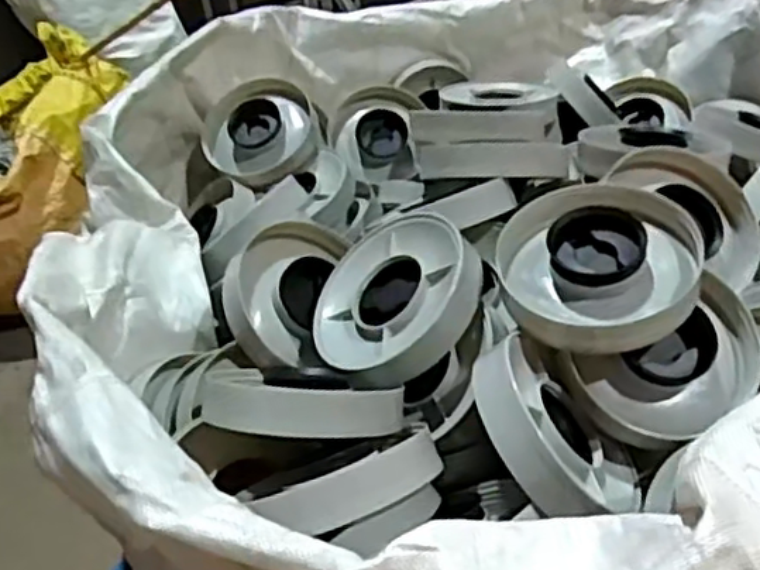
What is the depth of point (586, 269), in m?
0.648
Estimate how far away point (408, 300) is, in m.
0.703
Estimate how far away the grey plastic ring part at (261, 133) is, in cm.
116.5
